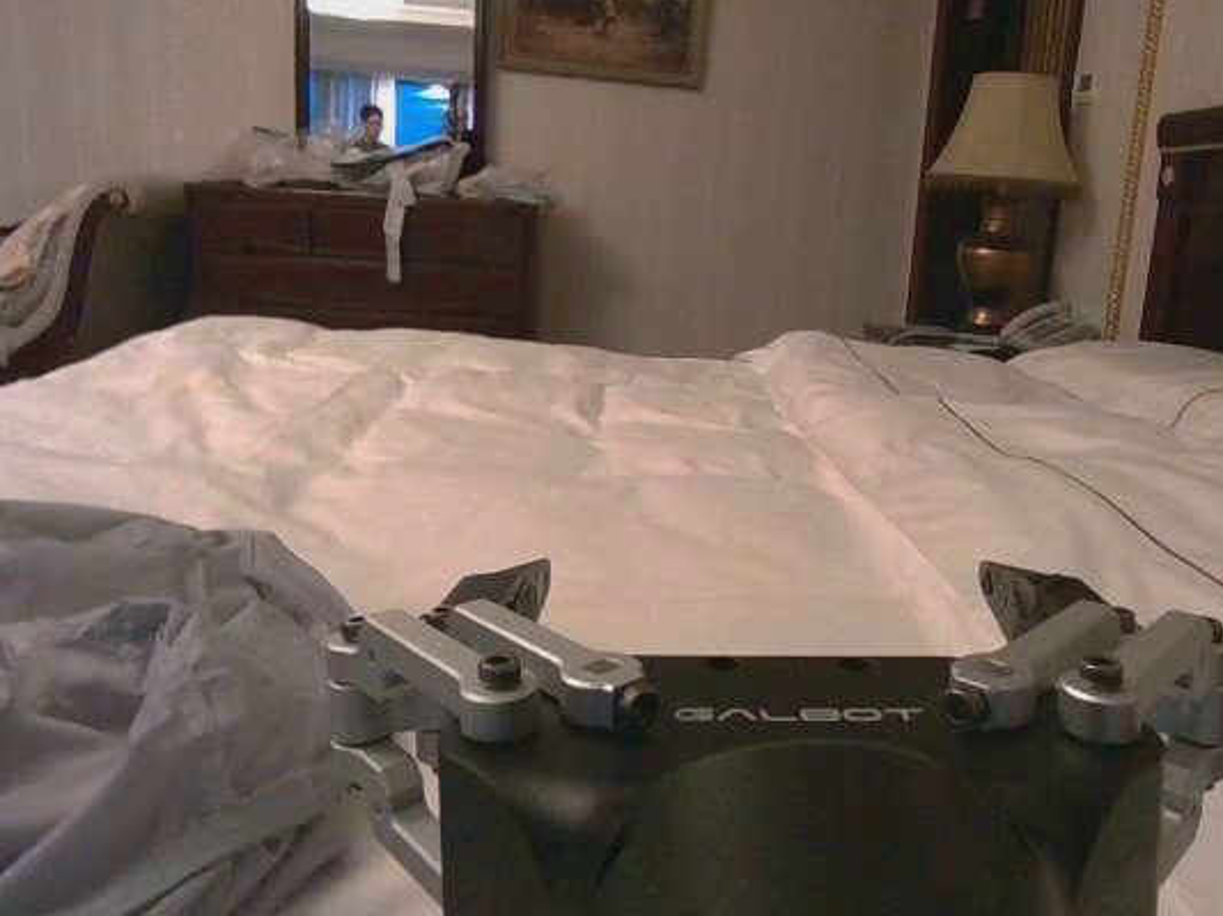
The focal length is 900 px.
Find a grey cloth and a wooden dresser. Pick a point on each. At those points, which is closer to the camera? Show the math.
Grey cloth: at (166, 779), depth ≈ 36.0 cm
Wooden dresser: at (283, 251), depth ≈ 309.8 cm
Comparison: 36.0 < 309.8
Closer: grey cloth
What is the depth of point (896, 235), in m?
3.93
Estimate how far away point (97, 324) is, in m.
2.92
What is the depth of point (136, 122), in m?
3.42
